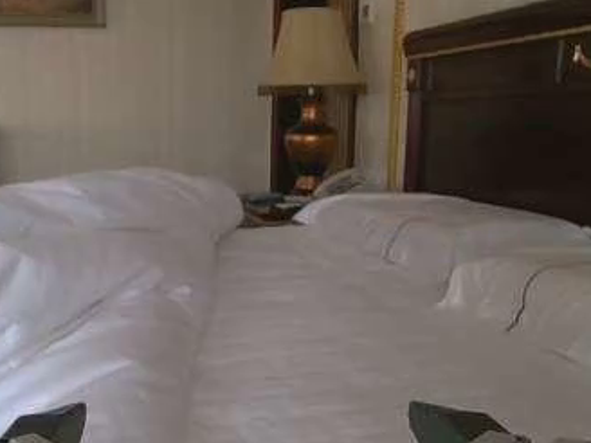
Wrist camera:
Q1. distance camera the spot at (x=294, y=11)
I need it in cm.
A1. Along the camera's viewing axis, the spot at (x=294, y=11) is 279 cm out.

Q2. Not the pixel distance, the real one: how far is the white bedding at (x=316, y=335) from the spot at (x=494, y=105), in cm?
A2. The white bedding at (x=316, y=335) and the spot at (x=494, y=105) sit about 113 cm from each other.

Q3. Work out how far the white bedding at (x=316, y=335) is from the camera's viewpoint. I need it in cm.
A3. The white bedding at (x=316, y=335) appears at a camera distance of 113 cm.

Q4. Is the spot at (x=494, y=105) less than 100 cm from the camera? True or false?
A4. false

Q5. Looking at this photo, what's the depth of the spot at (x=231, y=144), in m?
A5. The spot at (x=231, y=144) sits 4.05 m from the camera.

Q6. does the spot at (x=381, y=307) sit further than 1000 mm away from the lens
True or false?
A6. true

